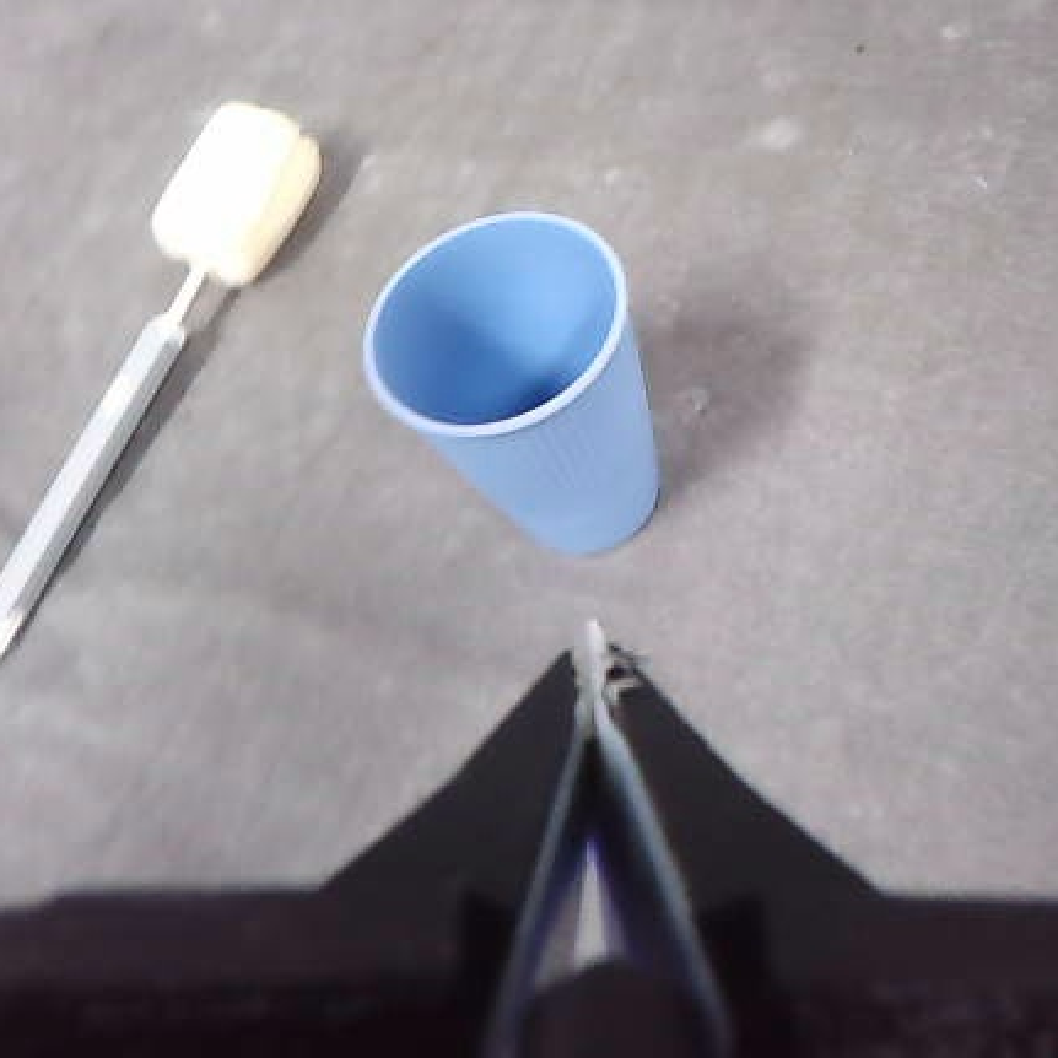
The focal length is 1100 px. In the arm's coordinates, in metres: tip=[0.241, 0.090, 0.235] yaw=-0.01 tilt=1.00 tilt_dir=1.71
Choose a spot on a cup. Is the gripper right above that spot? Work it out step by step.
Cup: at (519, 374)
Spot straight below the gripper: (769, 1010)
Error right in the picture ≈ -0.064 m
Error up in the picture ≈ 0.193 m
Picture right, in the arm's axes = (cos(yaw), sin(yaw)) = (cos(-0.01), sin(-0.01)) = (1.000, -0.010)
Picture up, in the arm's axes = (-sin(yaw), cos(yaw)) = (0.010, 1.000)
Move = error right × picture right + error up × picture up = -0.064 × (1.000, -0.010) + 0.193 × (0.010, 1.000) = (-0.062, 0.194) m
Goal = tip + move = (0.241, 0.090) + (-0.062, 0.194) = (0.179, 0.284) m
Distance to move = √((-0.062)² + 0.194²) = 0.204 m
Lined up (within 0.02 m)? 0.204 ≥ 0.02, so no
